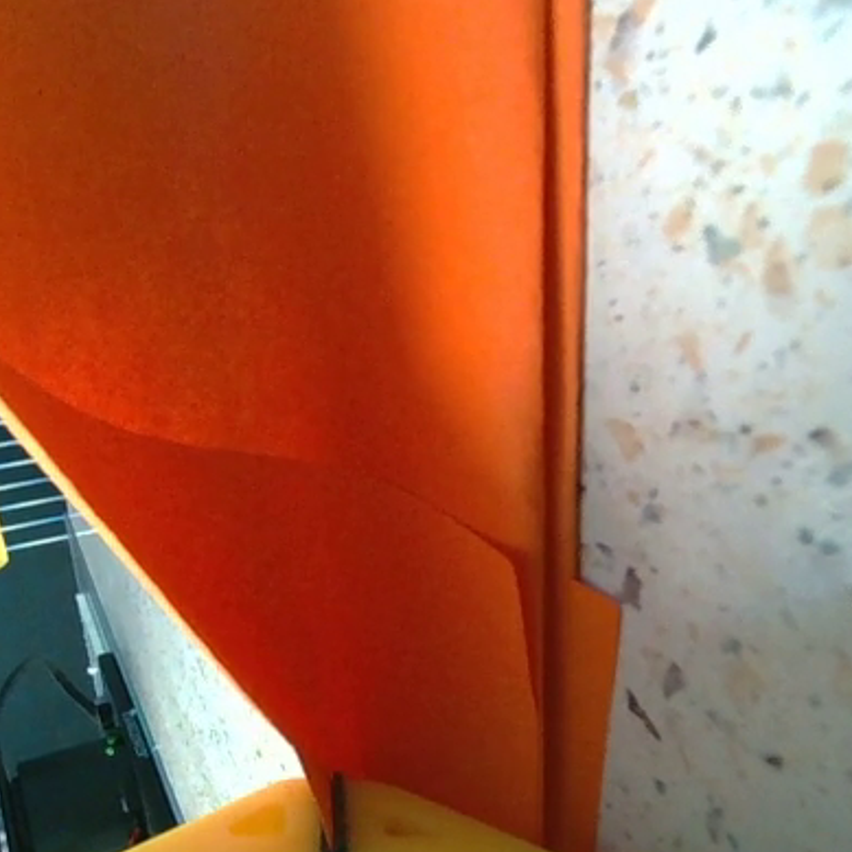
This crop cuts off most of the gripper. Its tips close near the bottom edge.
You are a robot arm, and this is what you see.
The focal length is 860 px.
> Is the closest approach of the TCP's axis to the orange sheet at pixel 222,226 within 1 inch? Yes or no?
no
